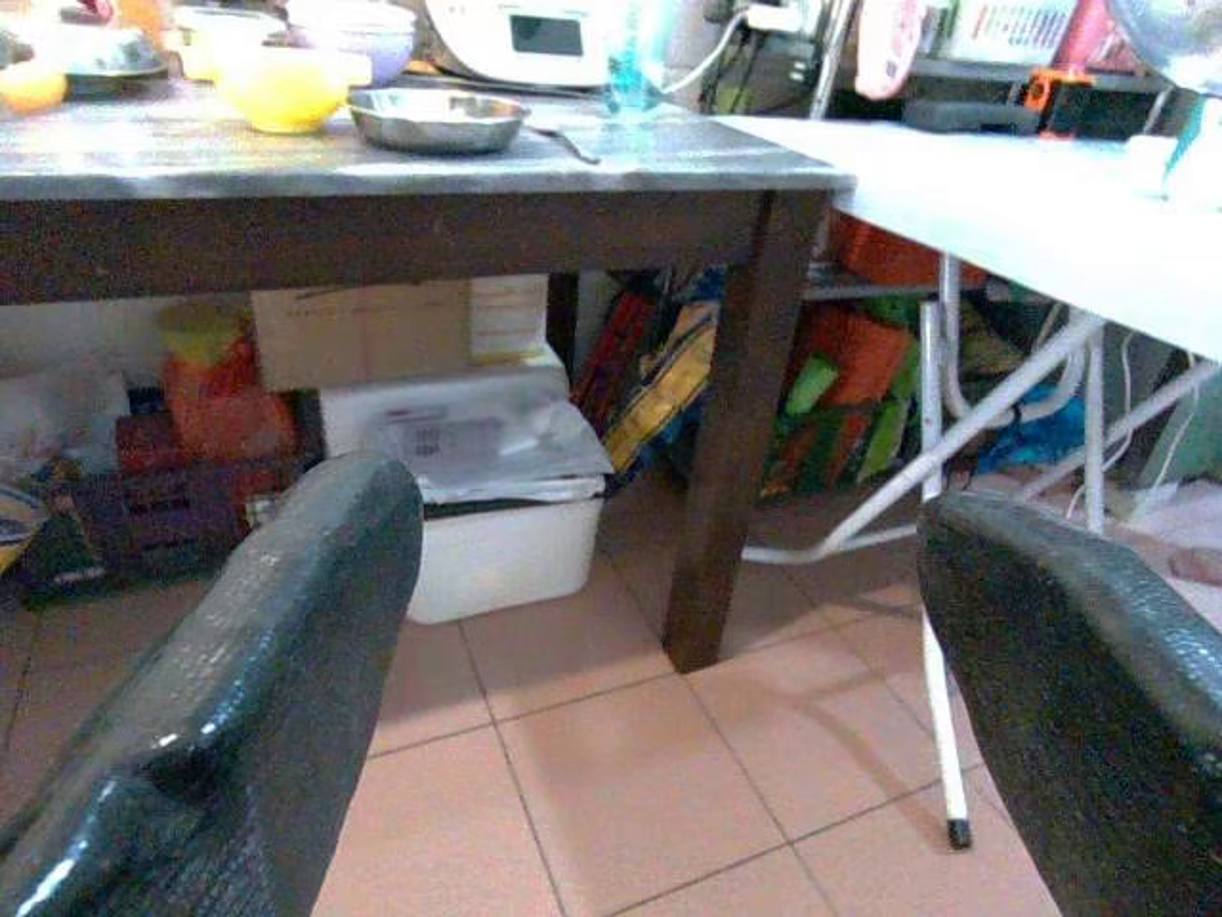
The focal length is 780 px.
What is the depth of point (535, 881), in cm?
86.6
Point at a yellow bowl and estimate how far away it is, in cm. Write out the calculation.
Pixel: (287, 90)
Endpoints: (220, 90), (346, 90)
Span in the image = 346 - 220 = 126 px
Physical span ≈ 9.9 cm
Depth = focal length * physical span / span in the image = 780 * 9.9 / 126 = 61.3 cm
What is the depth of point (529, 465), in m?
1.100
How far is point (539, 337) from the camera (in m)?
1.295
